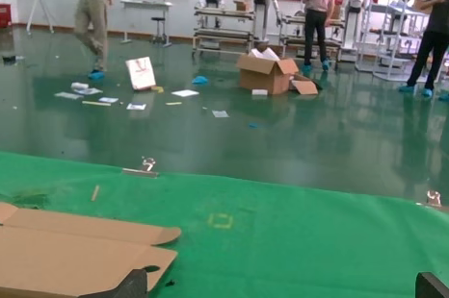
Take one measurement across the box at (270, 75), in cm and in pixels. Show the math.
Physical span ≈ 59.7 cm
Opposite edges: (240, 73), (290, 77)
Apparent span = √((290 - 240)² + (77 - 73)²) = 50 px
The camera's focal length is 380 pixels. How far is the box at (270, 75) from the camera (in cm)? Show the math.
Distance = focal length · physical span / apparent span = 380 · 59.7 / 50 = 453.7 cm
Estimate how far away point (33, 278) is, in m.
0.41
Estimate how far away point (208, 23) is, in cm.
646.0
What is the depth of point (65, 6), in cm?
652.3
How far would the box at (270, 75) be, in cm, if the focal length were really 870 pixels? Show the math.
Distance = focal length · physical span / apparent span = 870 · 59.7 / 50 = 1038.8 cm
